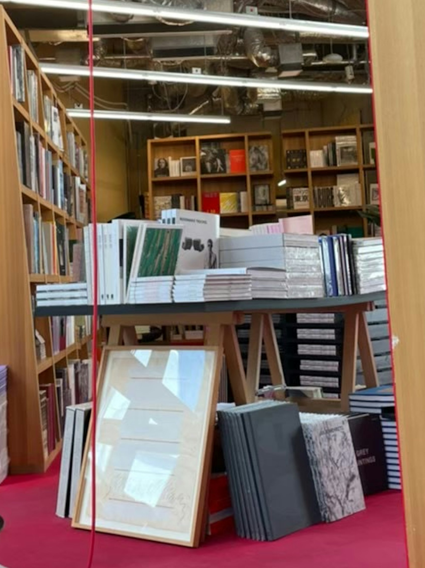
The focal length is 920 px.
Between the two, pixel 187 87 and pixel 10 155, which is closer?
pixel 10 155

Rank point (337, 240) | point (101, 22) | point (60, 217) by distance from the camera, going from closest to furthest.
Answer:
point (337, 240) → point (60, 217) → point (101, 22)

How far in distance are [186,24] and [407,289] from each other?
6.91 meters

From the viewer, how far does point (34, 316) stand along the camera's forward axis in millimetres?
4778

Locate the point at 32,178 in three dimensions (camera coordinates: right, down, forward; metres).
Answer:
(-1.04, -0.61, 5.22)

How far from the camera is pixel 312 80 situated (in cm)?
1196

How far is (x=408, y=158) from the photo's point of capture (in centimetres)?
232

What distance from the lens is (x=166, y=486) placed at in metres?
3.30

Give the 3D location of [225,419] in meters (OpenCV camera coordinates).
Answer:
(0.04, 0.47, 3.29)

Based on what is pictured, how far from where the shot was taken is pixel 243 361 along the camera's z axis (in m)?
4.76

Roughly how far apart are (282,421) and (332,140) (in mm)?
9472

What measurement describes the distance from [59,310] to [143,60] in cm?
933

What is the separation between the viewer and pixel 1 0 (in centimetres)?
681

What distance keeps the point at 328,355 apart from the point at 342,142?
7631 mm

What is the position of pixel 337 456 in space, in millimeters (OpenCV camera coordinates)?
(477, 648, 3616)

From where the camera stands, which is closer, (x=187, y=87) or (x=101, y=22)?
(x=101, y=22)

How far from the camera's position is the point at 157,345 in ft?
11.9

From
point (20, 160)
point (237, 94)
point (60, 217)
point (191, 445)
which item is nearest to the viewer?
point (191, 445)

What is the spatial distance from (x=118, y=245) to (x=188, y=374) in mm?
573

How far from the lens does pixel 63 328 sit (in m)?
6.22

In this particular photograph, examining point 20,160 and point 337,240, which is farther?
point 20,160

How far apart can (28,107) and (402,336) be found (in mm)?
3531

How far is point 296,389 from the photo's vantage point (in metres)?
4.71
